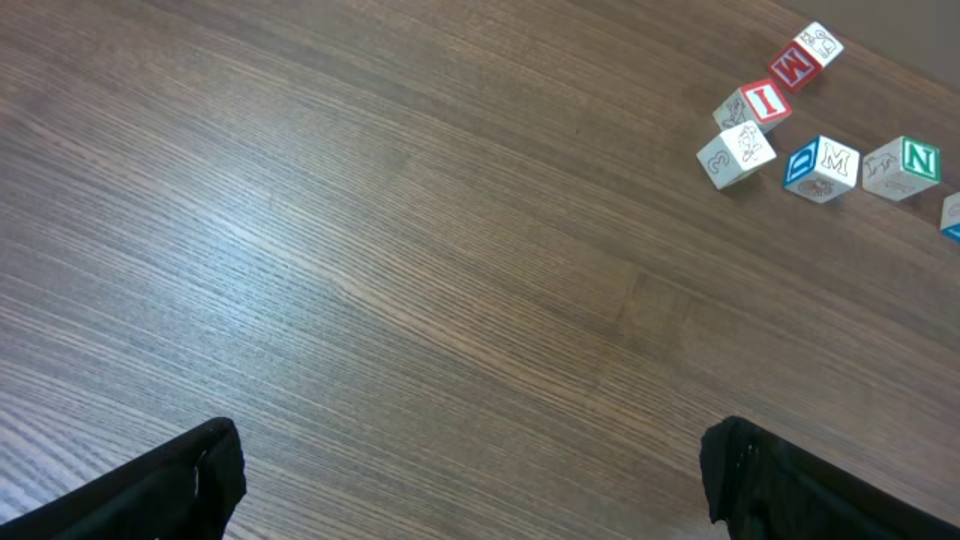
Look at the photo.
The pale cube located at (738, 152) — how far ahead of the fingertips along the approach axis? (in inches) -> Around 9.6 in to go.
Lateral offset direction of the top block located at (815, 47) relative to the TCP: left or right? -> Right, I think.
Is the pale cube located at (738, 152) right of the gripper or left of it? -> Right, as far as I can tell.
distance from camera to the top block located at (815, 47)? (in inches) -> About 13.8 in.
